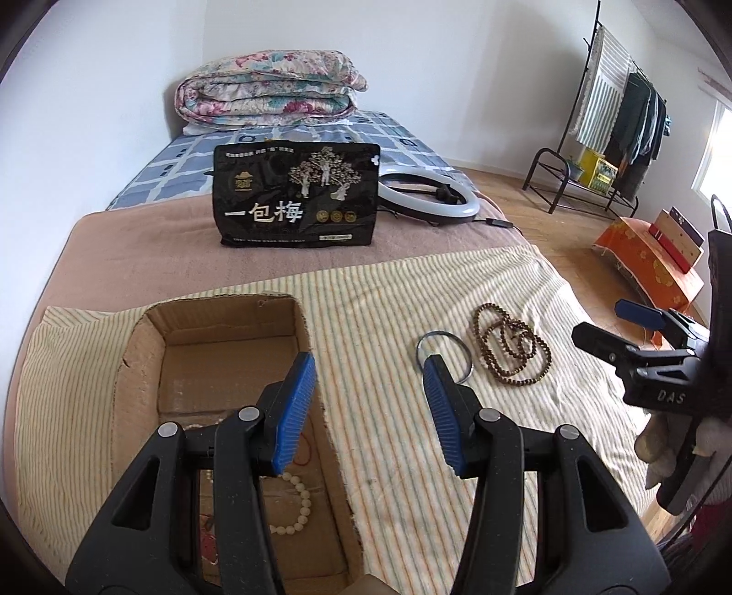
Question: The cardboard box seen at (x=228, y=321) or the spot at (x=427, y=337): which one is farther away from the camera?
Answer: the spot at (x=427, y=337)

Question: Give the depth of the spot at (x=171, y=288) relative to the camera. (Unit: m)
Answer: 0.314 m

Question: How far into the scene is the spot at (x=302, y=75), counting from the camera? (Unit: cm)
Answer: 79.3 cm

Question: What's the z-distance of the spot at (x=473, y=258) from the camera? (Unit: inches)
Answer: 17.7 in

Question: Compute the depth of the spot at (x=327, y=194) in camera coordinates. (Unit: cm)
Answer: 37.7 cm

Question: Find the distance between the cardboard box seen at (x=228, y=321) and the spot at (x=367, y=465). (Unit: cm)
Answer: 18.9 cm

